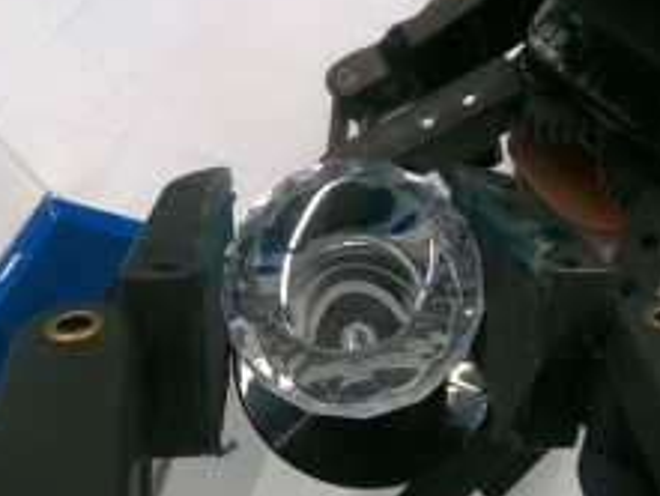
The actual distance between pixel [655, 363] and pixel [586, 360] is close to 1.3 cm.
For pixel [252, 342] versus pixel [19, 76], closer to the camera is pixel [252, 342].
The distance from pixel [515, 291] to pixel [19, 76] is 31.7 cm.
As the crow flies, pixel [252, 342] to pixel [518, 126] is 9.4 cm.
